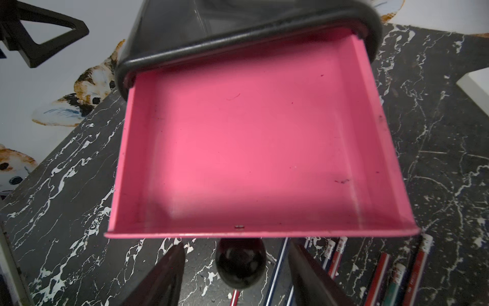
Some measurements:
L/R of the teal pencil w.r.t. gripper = right
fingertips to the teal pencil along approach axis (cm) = 3.6
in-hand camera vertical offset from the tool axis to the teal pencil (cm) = down 10.8
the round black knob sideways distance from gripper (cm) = right 0.1
